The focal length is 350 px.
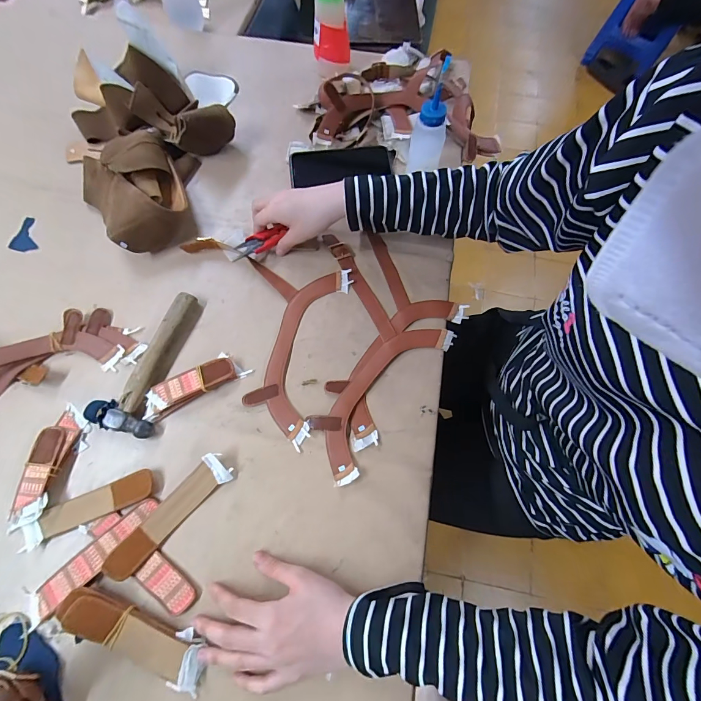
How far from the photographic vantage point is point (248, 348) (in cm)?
45.5

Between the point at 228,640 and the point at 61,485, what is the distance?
25.2 centimetres

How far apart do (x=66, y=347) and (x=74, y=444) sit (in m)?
0.126

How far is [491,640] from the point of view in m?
0.298

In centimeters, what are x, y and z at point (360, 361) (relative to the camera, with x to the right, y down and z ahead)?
(1.3, 1.4, 44.8)

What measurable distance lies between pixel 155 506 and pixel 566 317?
0.467 metres

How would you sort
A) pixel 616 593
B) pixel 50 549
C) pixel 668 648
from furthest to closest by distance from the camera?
pixel 616 593
pixel 50 549
pixel 668 648

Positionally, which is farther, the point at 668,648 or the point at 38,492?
the point at 38,492

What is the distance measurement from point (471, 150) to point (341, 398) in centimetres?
46.8

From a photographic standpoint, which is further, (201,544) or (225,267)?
(225,267)

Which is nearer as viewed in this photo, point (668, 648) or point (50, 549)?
point (668, 648)

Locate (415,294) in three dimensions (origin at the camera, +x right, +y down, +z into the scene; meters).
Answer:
(0.091, -0.078, 0.482)

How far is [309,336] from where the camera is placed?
1.518 ft

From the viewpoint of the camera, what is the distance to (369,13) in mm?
1098

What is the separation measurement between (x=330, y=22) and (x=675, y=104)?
578 mm

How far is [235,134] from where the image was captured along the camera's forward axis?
0.572 metres

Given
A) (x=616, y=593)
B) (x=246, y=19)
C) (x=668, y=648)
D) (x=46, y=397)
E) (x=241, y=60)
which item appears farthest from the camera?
(x=616, y=593)

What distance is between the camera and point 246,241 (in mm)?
489

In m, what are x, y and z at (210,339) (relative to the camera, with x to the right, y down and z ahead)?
(-0.185, -0.014, 0.458)

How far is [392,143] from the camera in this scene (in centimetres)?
56.2

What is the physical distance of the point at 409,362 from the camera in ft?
1.478

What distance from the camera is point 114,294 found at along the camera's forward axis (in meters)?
0.477

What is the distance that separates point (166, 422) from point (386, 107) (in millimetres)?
580
